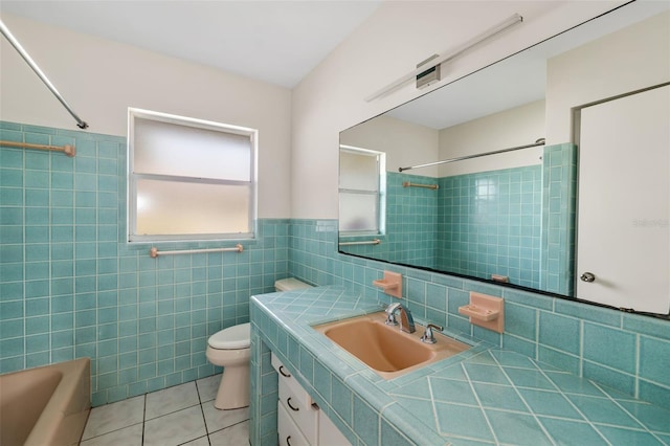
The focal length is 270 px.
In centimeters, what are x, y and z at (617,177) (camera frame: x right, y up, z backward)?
(79, 13, -76)

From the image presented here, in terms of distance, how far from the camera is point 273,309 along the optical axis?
1.36 m

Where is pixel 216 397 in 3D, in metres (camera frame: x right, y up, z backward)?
(-0.88, -1.28, -2.00)

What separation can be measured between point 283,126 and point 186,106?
31.8 inches

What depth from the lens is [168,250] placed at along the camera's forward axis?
208 centimetres

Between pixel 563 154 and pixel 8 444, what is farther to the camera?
pixel 8 444

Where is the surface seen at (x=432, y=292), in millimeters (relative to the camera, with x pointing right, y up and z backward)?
(444, -316, -1230)

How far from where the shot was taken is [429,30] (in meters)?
1.26

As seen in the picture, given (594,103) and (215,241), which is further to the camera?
(215,241)

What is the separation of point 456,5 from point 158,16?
1742 millimetres

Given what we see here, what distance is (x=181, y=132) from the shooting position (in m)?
2.23

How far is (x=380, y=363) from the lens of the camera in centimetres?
126

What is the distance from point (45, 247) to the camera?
1.74 meters

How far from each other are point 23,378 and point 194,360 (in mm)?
943

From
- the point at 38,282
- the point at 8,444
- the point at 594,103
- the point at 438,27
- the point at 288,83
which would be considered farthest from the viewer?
the point at 288,83

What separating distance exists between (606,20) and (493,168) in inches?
19.4

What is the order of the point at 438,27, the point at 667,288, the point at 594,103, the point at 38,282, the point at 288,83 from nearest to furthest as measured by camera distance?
the point at 667,288, the point at 594,103, the point at 438,27, the point at 38,282, the point at 288,83

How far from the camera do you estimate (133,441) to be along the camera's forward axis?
160cm

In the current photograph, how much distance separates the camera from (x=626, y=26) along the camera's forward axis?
75 centimetres

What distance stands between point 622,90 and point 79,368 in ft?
9.62

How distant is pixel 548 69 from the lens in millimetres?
900

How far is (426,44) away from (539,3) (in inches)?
18.5

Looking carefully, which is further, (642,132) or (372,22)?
(372,22)
